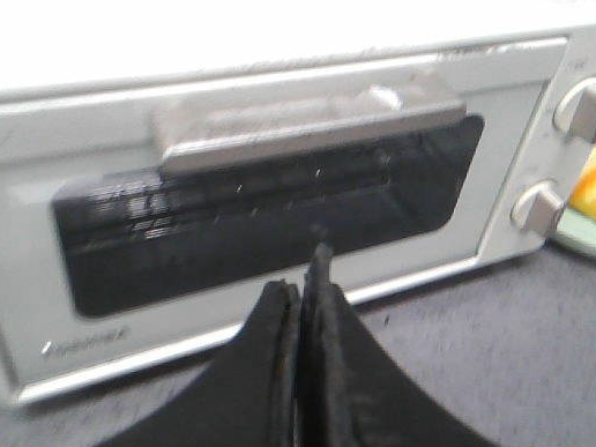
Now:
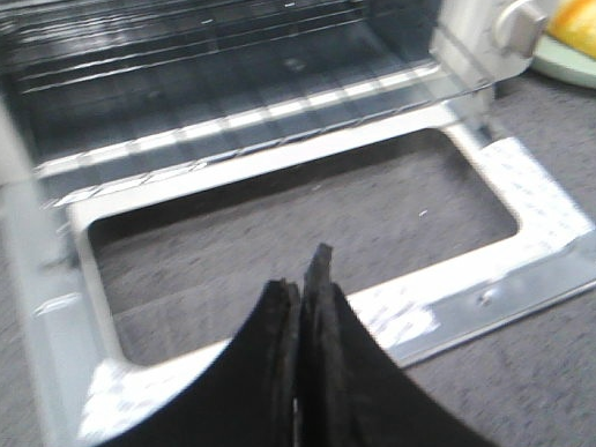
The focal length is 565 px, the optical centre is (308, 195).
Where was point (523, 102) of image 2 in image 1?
[542, 273]
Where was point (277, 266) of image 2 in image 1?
hidden
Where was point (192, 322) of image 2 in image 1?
out of view
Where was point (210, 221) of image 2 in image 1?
hidden
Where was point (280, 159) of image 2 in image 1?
hidden
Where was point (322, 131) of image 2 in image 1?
hidden
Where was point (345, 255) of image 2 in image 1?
hidden
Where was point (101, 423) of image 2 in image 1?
out of view
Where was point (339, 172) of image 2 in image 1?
hidden
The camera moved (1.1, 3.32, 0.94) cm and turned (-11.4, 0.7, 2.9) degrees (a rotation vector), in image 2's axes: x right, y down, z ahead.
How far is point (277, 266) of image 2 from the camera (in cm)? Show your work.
In image 1: hidden, so can't triangulate
Depth by eye ≈ 32.3 cm
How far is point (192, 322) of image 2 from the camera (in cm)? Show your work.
In image 1: out of view, so can't triangulate
Depth by eye ≈ 29.7 cm
